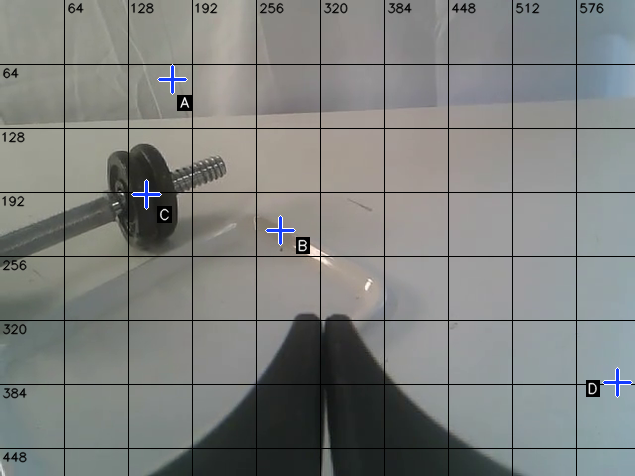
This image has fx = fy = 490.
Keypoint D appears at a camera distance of 299 millimeters.
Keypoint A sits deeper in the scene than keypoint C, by 338 millimeters.
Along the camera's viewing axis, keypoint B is 479 millimeters out.
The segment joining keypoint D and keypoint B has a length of 295 millimeters.
